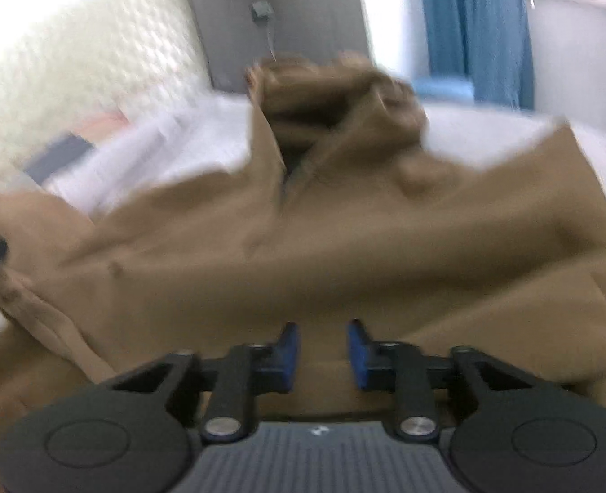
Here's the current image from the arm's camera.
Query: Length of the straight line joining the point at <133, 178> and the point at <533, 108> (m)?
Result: roughly 2.015 m
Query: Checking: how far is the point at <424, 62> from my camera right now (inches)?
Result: roughly 62.6 in
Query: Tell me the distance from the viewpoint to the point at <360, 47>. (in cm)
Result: roughly 115.2 cm
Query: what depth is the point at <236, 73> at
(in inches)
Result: roughly 48.1 in
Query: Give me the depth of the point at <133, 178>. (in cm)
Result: roughly 54.5 cm
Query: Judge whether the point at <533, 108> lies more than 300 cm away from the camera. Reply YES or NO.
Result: NO
